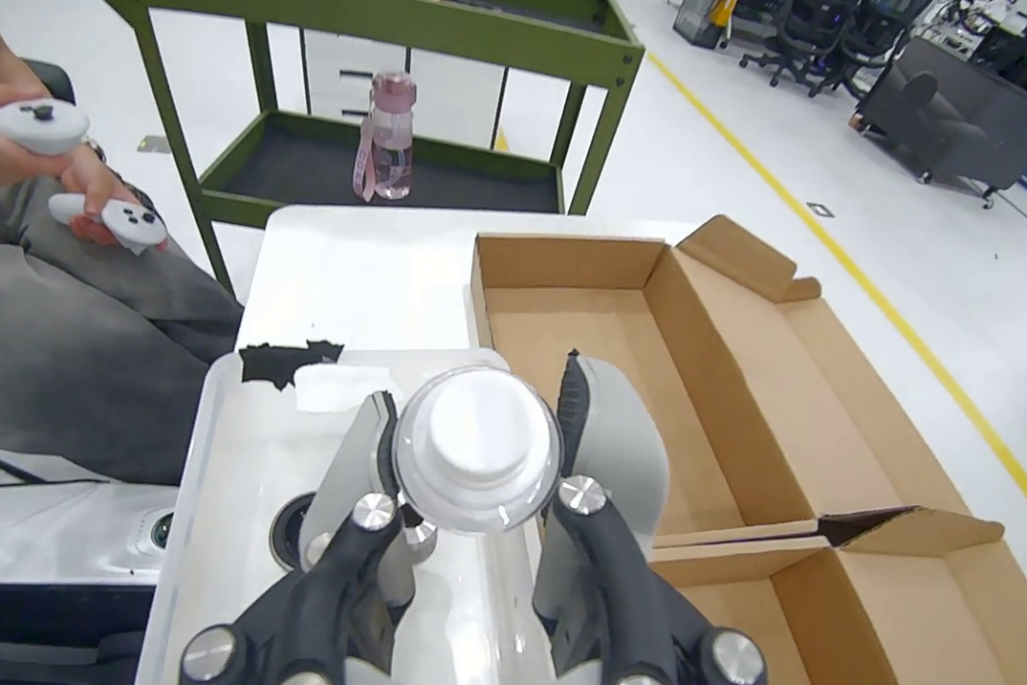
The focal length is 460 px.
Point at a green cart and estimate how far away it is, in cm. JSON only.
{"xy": [355, 11], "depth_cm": 53.4}
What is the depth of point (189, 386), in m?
0.591
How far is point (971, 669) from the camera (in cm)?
30.5
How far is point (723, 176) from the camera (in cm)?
211.5
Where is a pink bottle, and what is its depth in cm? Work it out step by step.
Position in the image: (385, 138)
Edges: (360, 136), (412, 139)
Size in pixels = √((412 − 360)² + (139 − 136)²) = 52 px
Physical size ≈ 9.6 cm
Distance from the camera = focal length × physical size / size in pixels = 460 × 9.6 / 52 = 84.9 cm
